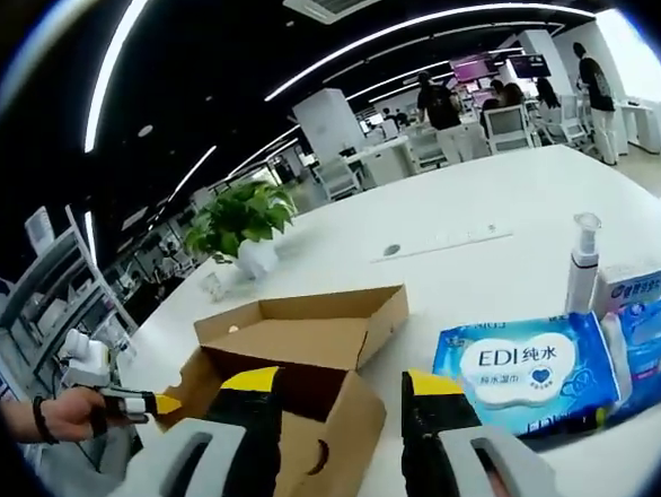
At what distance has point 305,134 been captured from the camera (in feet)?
17.426

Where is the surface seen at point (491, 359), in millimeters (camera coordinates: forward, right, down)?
(156, 139, 96)

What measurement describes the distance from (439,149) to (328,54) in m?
2.408

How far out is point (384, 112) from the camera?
17.657 feet

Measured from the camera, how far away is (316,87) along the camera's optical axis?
4633 mm

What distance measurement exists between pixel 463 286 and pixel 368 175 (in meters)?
3.288

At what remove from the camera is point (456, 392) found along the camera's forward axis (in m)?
0.072

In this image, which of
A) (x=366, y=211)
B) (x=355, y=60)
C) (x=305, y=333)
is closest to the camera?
(x=305, y=333)

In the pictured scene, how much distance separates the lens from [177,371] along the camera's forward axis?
456 mm

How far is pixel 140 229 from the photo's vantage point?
4.594 m

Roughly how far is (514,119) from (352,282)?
2.501 metres

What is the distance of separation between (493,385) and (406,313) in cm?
15.6

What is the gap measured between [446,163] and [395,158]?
26.32 inches

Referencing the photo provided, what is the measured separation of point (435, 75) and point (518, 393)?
6.466 metres

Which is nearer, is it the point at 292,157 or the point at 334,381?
the point at 334,381

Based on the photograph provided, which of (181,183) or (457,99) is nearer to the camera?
(457,99)

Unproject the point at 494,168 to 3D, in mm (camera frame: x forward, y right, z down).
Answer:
(621, 537, -272)

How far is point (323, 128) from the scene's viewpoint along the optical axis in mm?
5098

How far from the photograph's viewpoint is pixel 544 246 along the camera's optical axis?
0.260 m

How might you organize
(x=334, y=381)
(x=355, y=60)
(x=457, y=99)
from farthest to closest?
(x=355, y=60) → (x=457, y=99) → (x=334, y=381)

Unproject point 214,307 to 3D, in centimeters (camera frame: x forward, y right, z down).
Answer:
(70.3, -38.2, 19.1)

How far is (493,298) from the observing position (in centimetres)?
25.0

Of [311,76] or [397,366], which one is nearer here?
[397,366]
